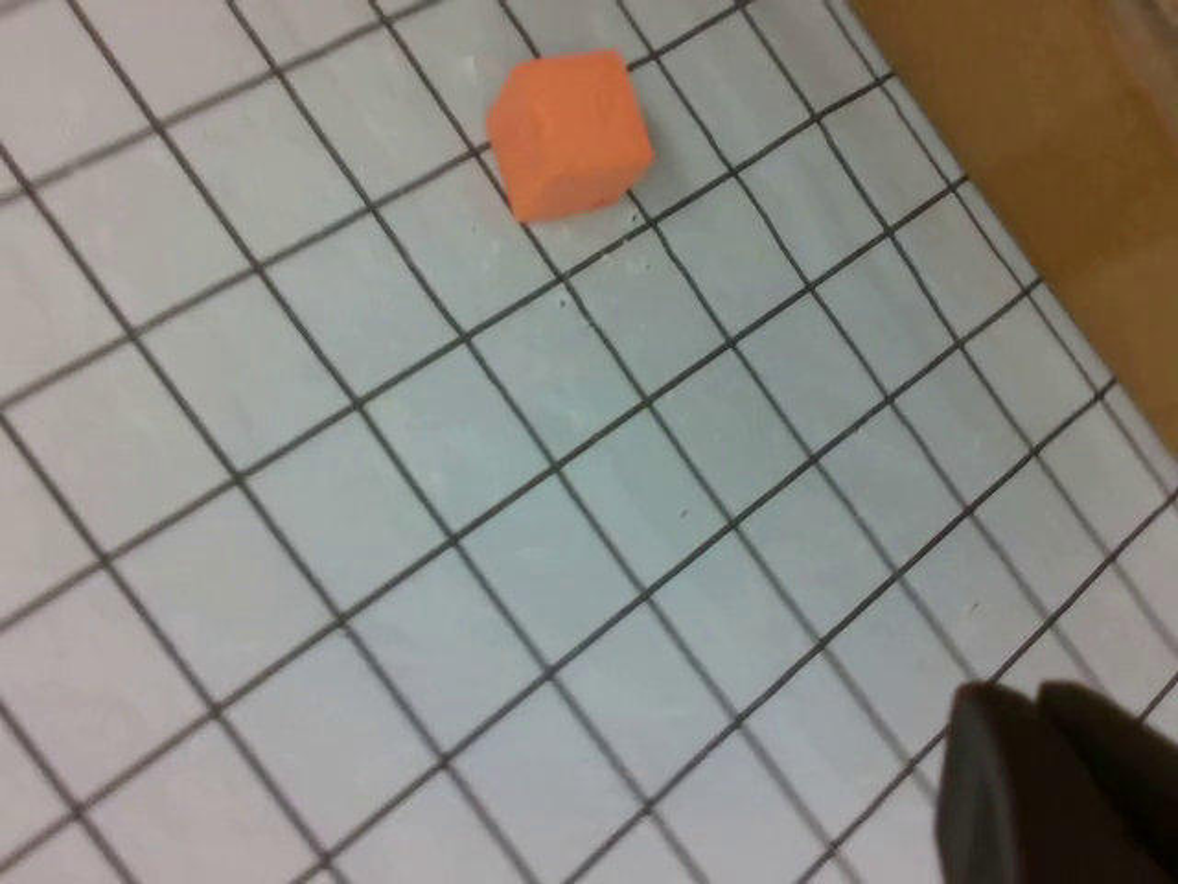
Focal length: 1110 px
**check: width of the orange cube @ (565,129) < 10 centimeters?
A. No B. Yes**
B

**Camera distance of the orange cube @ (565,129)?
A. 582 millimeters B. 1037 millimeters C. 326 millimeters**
C

